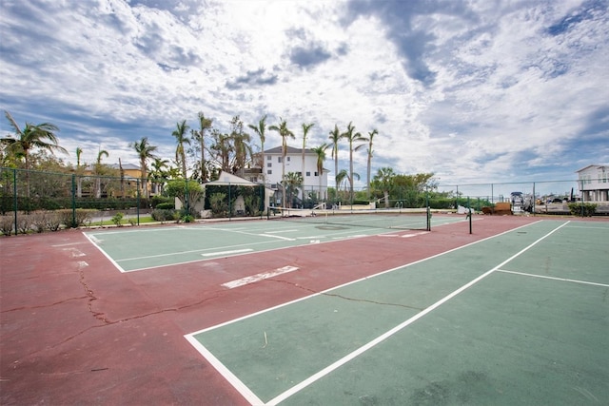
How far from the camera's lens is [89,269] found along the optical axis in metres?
7.61

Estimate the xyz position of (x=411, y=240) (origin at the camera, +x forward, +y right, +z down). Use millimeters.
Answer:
(12742, 4694, 1627)

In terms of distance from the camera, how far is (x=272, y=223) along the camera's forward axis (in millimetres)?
21562

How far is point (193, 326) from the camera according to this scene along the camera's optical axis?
4215 mm

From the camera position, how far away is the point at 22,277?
6.89 m

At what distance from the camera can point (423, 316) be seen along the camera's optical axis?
445cm

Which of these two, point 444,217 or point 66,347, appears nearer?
point 66,347

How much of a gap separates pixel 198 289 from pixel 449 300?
4.77 meters

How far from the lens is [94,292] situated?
578cm

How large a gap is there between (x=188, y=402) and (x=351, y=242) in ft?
32.0

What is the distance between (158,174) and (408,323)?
2063 inches

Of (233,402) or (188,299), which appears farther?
(188,299)

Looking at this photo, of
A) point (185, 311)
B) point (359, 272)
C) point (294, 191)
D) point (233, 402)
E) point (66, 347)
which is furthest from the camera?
point (294, 191)

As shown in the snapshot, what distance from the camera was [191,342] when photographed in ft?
12.2

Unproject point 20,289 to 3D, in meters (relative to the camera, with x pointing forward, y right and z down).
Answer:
(5.96, -5.82, 1.78)

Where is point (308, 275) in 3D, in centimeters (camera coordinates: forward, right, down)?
(693, 10, 172)

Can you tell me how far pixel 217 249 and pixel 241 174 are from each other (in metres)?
37.2

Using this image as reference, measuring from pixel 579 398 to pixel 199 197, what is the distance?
28394mm

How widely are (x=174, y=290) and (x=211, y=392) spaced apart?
355 cm

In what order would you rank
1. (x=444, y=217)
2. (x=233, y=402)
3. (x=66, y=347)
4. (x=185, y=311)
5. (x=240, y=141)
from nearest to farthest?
1. (x=233, y=402)
2. (x=66, y=347)
3. (x=185, y=311)
4. (x=444, y=217)
5. (x=240, y=141)

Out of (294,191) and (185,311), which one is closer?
(185,311)

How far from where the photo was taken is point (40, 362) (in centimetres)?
330

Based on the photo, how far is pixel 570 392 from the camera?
2.69 m
